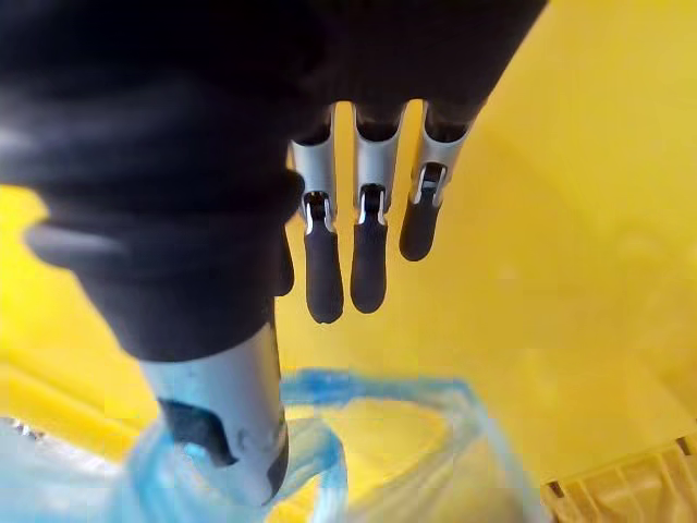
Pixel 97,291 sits 1.9 inches from the camera.
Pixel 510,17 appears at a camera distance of 2.5 inches.
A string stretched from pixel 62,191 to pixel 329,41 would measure 1.5 inches.
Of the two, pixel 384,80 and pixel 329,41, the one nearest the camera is pixel 329,41.
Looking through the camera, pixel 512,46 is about 2.8 inches away.
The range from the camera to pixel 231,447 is 2.4 inches.
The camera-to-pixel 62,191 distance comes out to 1.7 inches.
